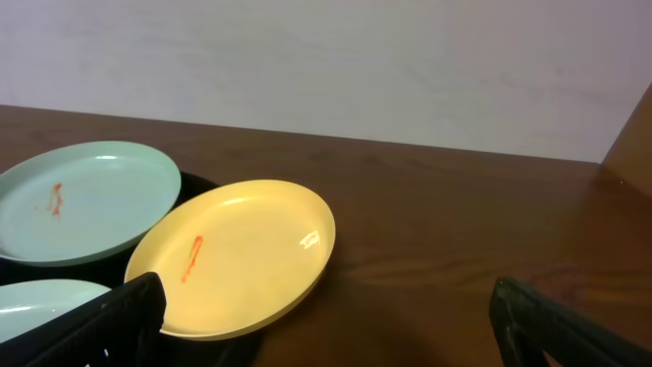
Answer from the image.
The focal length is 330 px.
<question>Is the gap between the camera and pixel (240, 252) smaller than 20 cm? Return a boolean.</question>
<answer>False</answer>
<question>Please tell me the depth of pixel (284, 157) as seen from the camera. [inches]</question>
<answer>Approx. 20.6 in.</answer>
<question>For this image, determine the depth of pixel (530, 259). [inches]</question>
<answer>Approx. 14.7 in.</answer>
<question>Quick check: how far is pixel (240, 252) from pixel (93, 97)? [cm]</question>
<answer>Approx. 46.5 cm.</answer>
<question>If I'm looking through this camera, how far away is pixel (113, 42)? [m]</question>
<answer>Approx. 0.525 m.</answer>
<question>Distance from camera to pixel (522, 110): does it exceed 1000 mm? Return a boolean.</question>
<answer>False</answer>
